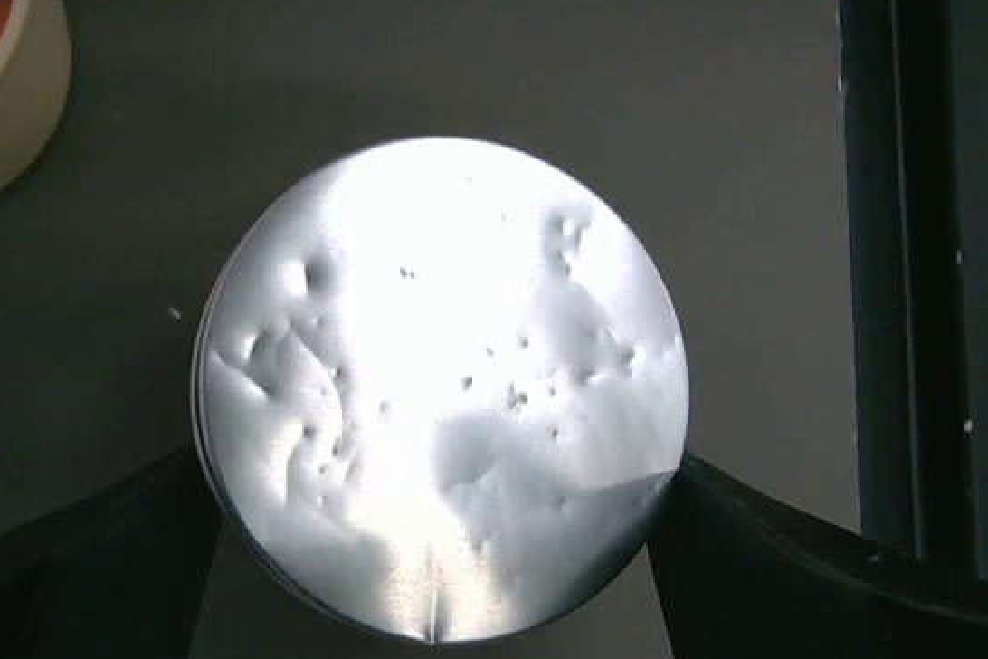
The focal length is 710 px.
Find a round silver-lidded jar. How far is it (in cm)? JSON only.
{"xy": [440, 370], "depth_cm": 10.9}
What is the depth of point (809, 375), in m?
0.206
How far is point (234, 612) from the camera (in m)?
0.164
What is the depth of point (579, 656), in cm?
18.3
